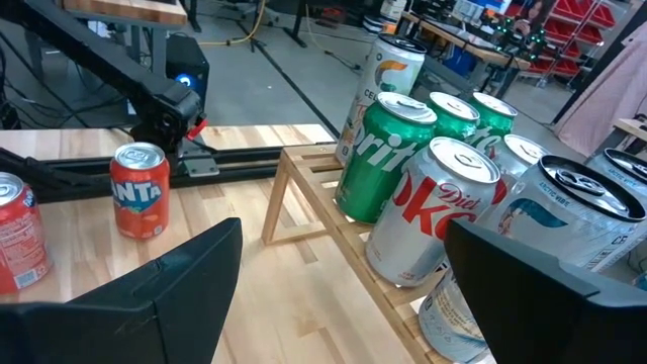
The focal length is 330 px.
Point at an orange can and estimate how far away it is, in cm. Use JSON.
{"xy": [140, 202], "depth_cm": 39.7}
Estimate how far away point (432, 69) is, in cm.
328.6
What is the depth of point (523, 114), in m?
4.090
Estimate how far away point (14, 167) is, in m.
0.400
